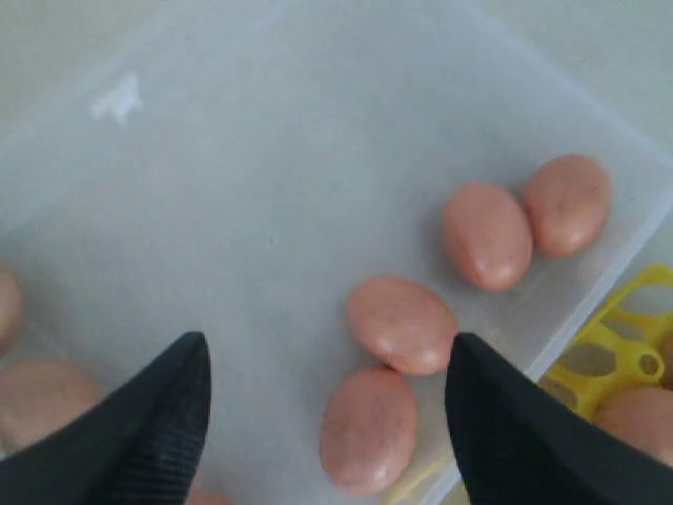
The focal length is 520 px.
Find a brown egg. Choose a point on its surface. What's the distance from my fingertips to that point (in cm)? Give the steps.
Where the fingertips would meet: at (332, 368), depth ≈ 12.0 cm
Brown egg: at (569, 192), depth ≈ 25.0 cm
Ahead = object depth − fingertip depth = 25.0 − 12.0 = 13.0 cm
Right of the fingertips ≈ 11.3 cm
Down from the fingertips ≈ -5.0 cm
Total distance = √(ahead² + right² + down²) = √(13.0² + 11.3² + (-5.0)²) = 17.9 cm
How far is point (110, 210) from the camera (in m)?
0.27
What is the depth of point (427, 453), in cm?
26.0
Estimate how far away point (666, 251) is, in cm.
29.4
